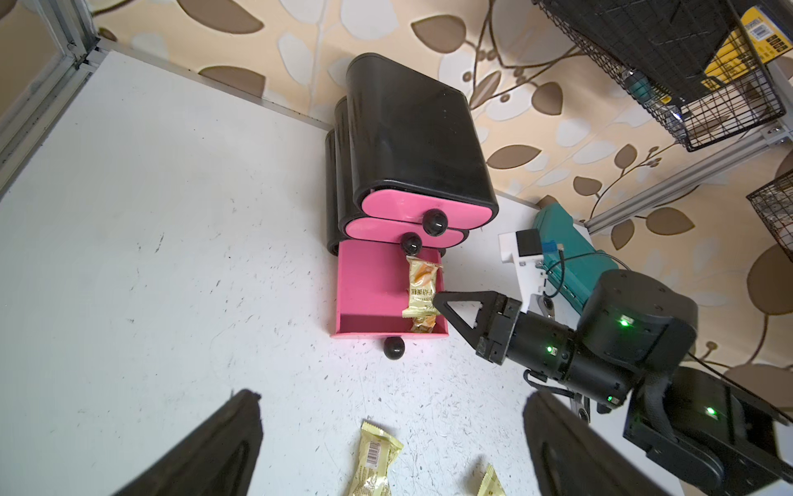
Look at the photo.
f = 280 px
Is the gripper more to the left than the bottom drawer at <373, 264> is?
Nope.

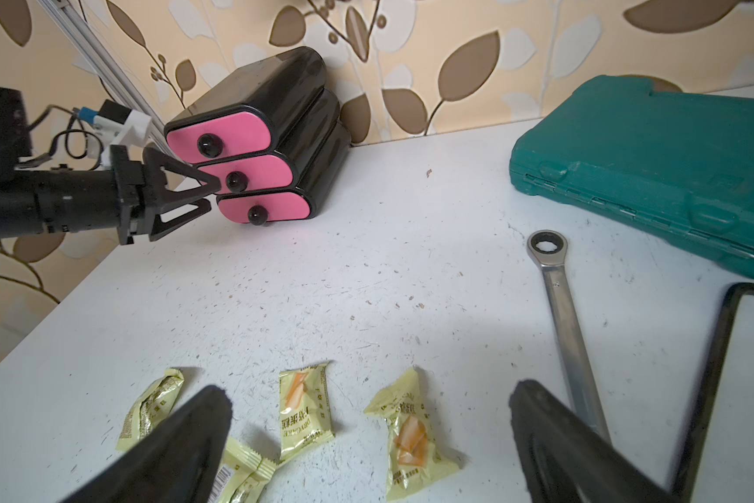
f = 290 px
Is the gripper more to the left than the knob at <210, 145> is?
Nope.

